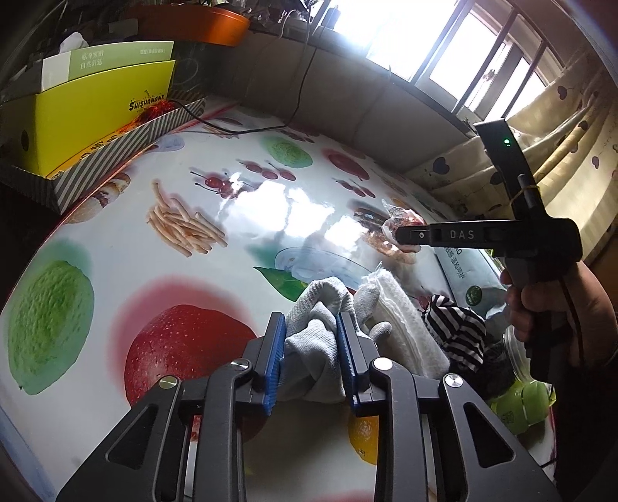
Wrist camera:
- is the spot at (x=197, y=275) closer than 210mm to the camera
[A] No [B] Yes
- [B]
- Not the pixel distance, the real one: how far is the spot at (x=424, y=107) from the spot at (x=369, y=197)?
[A] 200mm [B] 692mm [C] 372mm
- [C]
- What is the depth value of the spot at (x=316, y=321)?
[A] 115mm [B] 181mm
- [A]
- How far back from the spot at (x=184, y=330) is the spot at (x=369, y=197) along the optical axis?
[A] 388mm [B] 1203mm [C] 683mm [D] 221mm
- [D]
- Which is further into the scene, the spot at (x=208, y=307) or the spot at (x=424, y=107)?
[A] the spot at (x=208, y=307) [B] the spot at (x=424, y=107)
- [B]
- What's the depth to the spot at (x=491, y=336)?
[A] 191mm [B] 101mm
- [A]
